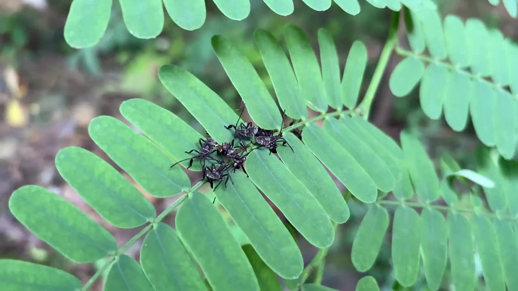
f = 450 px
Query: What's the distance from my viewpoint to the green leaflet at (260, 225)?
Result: ~9.6 cm.
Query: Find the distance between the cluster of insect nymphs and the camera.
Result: ~10.4 cm.
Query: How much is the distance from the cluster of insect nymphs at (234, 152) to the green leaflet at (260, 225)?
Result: ~1.8 cm.
